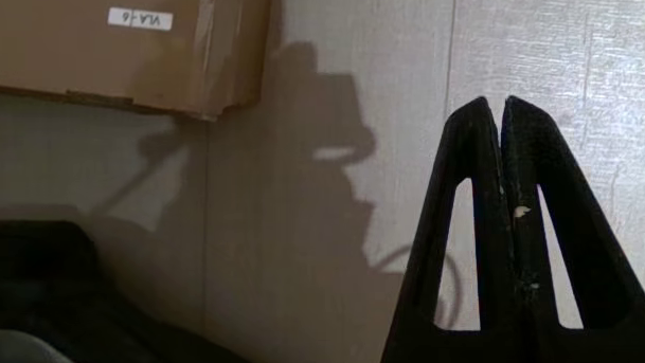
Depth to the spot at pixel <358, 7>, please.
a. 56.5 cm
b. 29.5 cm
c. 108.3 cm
a.
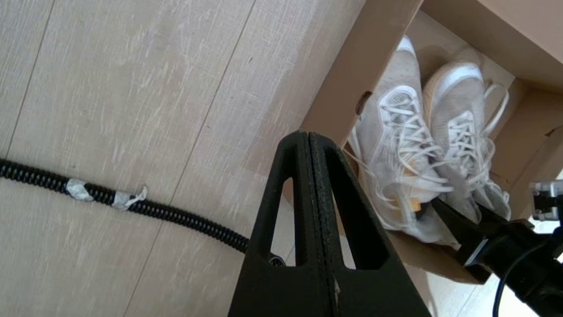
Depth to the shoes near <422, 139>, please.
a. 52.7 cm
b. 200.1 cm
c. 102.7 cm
a.
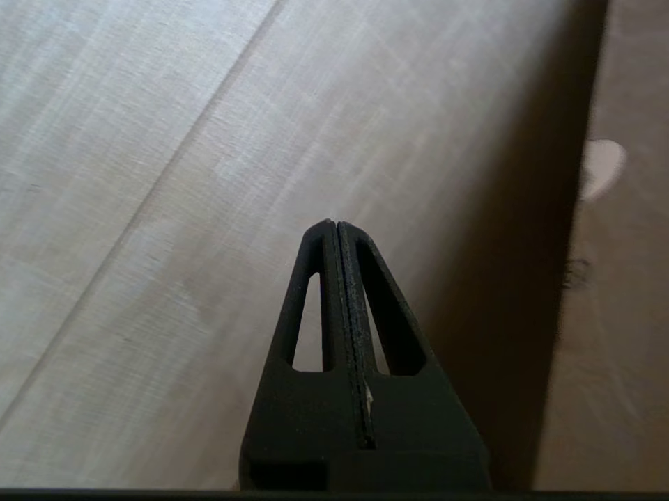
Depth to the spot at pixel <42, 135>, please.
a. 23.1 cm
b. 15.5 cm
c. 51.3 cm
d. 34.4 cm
b.
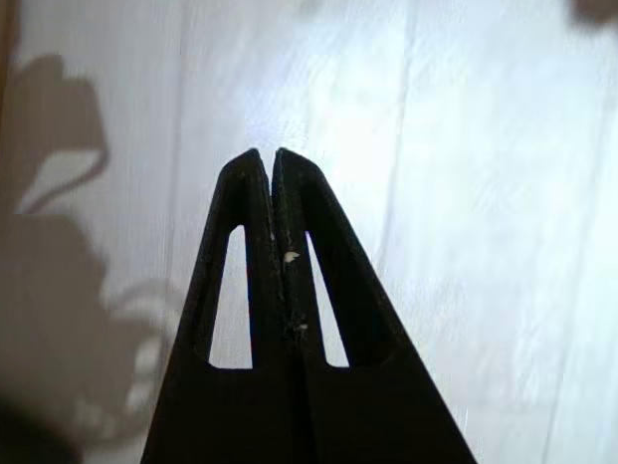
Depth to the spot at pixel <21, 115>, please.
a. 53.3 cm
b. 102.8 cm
a.
